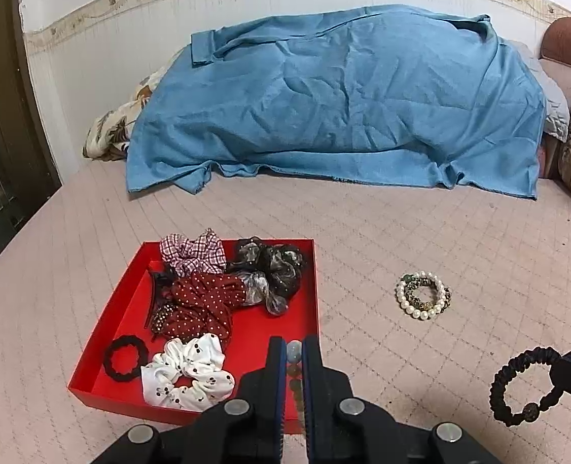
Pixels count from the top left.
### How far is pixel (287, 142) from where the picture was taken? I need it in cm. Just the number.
62.8

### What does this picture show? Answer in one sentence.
A robot gripper reaches over a bed with a pale quilted cover, where a red tray of scrunchies and some beaded bracelets lie in front of a draped blue cloth.

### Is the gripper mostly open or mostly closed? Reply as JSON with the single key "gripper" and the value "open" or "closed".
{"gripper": "closed"}

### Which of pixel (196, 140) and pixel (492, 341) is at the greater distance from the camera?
pixel (196, 140)

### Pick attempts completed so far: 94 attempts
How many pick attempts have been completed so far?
94 attempts

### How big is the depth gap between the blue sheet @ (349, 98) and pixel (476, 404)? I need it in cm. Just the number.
35.7

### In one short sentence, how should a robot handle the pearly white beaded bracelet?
Grip it gently and lift it without tugging, so the strand doesn't snap.

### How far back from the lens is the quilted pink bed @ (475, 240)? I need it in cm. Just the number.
43.3

